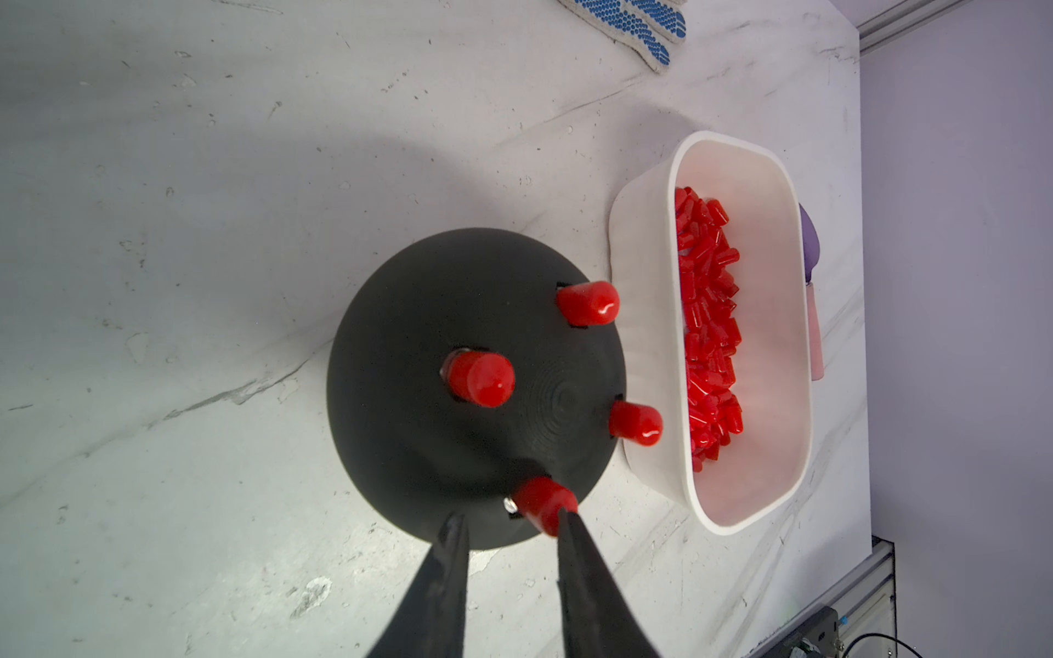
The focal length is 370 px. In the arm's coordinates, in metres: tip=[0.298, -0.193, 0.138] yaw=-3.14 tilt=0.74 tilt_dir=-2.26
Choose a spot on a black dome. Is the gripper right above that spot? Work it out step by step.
Black dome: pixel (411, 318)
Spot straight below the gripper: (493, 513)
Gap right in the picture ~ -0.023 m
Gap up in the picture ~ 0.053 m
Picture right, in the arm's axes = (cos(yaw), sin(yaw)) = (cos(-3.14), sin(-3.14)) = (-1.000, -0.002)
Picture up, in the arm's axes = (-sin(yaw), cos(yaw)) = (0.002, -1.000)
Move = gap right * picture right + gap up * picture up = -0.023 * (-1.000, -0.002) + 0.053 * (0.002, -1.000) = (0.023, -0.053) m
New position = tip + move = (0.298, -0.193) + (0.023, -0.053) = (0.321, -0.246) m
Length of the move = sqrt(0.023**2 + (-0.053)**2) = 0.058 m
Lined up (within 0.02 m)? 0.058 >= 0.02, so no
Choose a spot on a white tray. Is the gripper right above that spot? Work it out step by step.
White tray: pixel (644, 240)
Spot straight below the gripper: (493, 513)
Gap right in the picture ~ 0.137 m
Gap up in the picture ~ 0.111 m
Picture right, in the arm's axes = (cos(yaw), sin(yaw)) = (cos(-3.14), sin(-3.14)) = (-1.000, -0.002)
Picture up, in the arm's axes = (-sin(yaw), cos(yaw)) = (0.002, -1.000)
Move = gap right * picture right + gap up * picture up = 0.137 * (-1.000, -0.002) + 0.111 * (0.002, -1.000) = (-0.137, -0.111) m
New position = tip + move = (0.298, -0.193) + (-0.137, -0.111) = (0.161, -0.304) m
Length of the move = sqrt((-0.137)**2 + (-0.111)**2) = 0.176 m
Lined up (within 0.02 m)? 0.176 >= 0.02, so no
